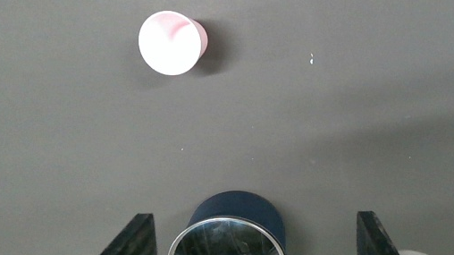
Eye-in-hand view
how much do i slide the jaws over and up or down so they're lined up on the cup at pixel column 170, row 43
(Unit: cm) 14.2 cm to the left, 11.8 cm up
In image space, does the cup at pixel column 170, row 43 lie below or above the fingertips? above
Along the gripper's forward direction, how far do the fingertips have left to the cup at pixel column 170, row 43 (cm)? about 32.9 cm
